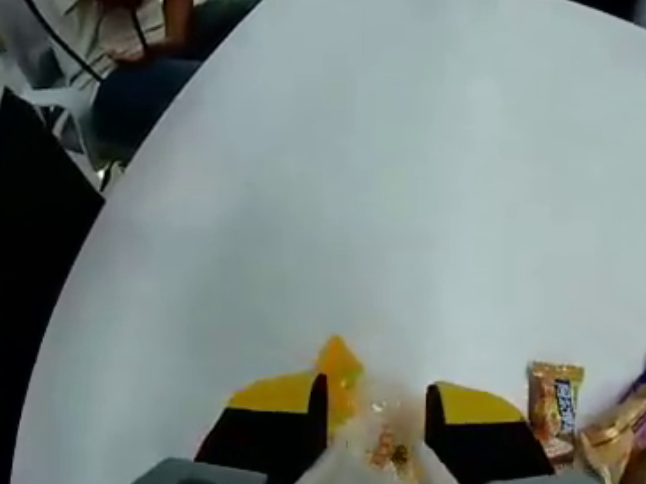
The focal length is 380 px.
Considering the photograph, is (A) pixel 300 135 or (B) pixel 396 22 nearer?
(A) pixel 300 135

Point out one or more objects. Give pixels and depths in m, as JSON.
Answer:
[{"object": "candy", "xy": [387, 445], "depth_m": 0.141}]

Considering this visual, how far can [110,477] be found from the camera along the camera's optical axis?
0.446 ft

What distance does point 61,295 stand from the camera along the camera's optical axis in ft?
0.624

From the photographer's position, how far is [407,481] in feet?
0.434

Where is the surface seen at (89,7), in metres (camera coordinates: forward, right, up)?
(0.527, -0.485, 0.439)

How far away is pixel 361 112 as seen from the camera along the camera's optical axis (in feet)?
0.805

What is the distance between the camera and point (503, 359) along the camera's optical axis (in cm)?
15.4

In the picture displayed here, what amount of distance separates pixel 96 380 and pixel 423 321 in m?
0.172

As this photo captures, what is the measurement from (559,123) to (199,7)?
0.885 metres

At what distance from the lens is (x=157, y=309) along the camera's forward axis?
18.2 centimetres

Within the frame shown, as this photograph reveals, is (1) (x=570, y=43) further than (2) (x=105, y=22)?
No

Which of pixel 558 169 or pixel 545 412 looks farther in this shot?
pixel 558 169

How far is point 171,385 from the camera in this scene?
161mm

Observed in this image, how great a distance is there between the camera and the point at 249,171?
0.225 m

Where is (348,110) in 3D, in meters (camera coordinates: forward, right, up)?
(0.247, 0.017, 0.090)

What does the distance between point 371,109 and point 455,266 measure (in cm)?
12.9

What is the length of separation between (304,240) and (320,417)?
119 mm
